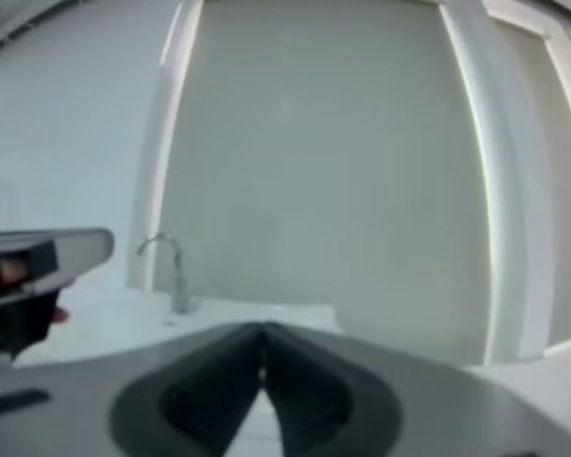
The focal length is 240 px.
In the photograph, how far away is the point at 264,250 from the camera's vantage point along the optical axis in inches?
38.34

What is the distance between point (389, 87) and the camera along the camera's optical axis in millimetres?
1007

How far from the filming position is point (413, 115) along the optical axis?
0.99 meters

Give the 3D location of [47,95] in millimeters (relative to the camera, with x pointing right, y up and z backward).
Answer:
(-1391, 766, -889)

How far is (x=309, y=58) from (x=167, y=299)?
1.26m

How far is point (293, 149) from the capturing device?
1.00 meters

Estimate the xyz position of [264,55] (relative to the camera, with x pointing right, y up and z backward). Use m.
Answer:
(-0.089, 0.874, -1.035)

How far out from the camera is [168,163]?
39.84 inches

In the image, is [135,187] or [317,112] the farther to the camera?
[317,112]

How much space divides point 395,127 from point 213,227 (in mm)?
924

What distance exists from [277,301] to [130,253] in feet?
2.01

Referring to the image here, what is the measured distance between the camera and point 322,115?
1.00 metres

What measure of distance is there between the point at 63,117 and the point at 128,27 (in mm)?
620

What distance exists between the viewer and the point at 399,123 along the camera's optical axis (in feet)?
3.26

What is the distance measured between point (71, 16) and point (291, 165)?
6.538ft

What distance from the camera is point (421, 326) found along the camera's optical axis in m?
0.93

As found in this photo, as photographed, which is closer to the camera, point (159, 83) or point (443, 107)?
point (159, 83)

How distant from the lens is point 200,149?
3.318ft

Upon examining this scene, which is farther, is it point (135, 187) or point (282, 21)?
point (282, 21)

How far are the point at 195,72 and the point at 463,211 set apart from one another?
1.46 m

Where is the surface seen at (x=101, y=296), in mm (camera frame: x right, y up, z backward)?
(-689, -275, -756)
